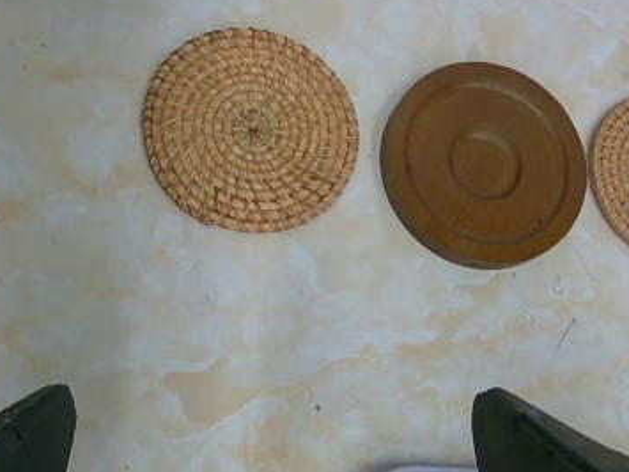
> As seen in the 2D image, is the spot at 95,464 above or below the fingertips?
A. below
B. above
A
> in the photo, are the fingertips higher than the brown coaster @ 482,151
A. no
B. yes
A
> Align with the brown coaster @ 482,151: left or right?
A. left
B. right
B
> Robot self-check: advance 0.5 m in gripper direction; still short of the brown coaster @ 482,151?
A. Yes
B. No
B
